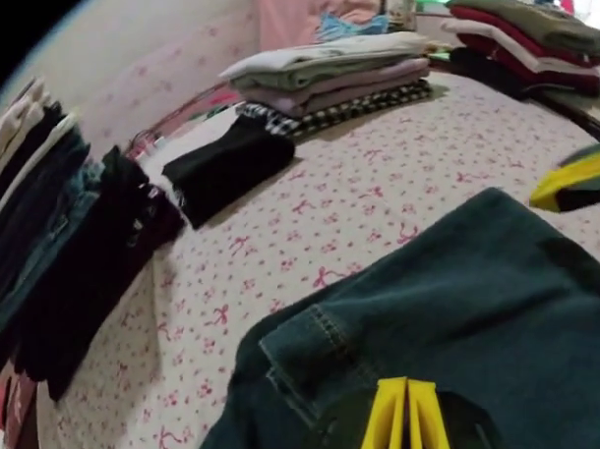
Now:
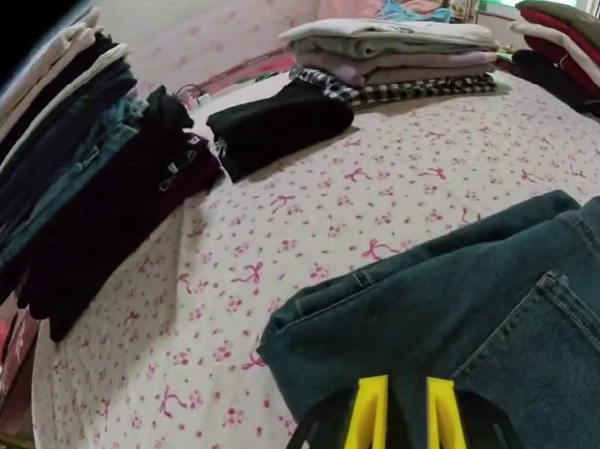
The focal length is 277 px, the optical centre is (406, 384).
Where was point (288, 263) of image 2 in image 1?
[250, 302]
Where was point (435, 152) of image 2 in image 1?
[373, 171]
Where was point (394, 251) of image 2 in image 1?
[341, 275]
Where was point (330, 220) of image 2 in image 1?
[282, 256]
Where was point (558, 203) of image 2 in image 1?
[488, 201]
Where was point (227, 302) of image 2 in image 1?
[203, 344]
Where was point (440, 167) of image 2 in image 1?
[378, 185]
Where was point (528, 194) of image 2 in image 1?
[464, 196]
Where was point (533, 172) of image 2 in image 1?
[469, 172]
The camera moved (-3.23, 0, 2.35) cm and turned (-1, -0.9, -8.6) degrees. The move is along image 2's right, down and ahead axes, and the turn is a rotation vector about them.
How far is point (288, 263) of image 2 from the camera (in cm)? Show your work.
In image 1: (250, 302)
Lens distortion: too large to triangulate
Depth by eye: about 22.7 cm
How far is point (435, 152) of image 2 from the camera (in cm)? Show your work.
In image 1: (373, 171)
Lens distortion: too large to triangulate
Depth by eye: about 27.4 cm
